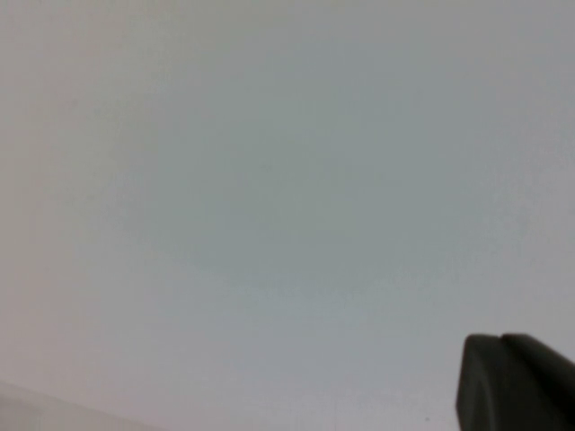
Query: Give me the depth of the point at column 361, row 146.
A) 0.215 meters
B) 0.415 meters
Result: B) 0.415 meters
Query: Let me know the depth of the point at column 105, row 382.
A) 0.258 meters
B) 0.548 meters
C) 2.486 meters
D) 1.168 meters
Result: B) 0.548 meters
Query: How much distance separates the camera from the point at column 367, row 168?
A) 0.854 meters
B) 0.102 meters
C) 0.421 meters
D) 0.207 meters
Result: C) 0.421 meters
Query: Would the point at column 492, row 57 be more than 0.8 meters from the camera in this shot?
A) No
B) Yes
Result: A) No
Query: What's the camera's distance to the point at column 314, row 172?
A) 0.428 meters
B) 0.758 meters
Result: A) 0.428 meters
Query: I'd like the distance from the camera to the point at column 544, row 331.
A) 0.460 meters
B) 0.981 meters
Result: A) 0.460 meters
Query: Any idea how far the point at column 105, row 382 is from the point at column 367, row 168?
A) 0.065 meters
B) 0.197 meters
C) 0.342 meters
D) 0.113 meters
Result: C) 0.342 meters
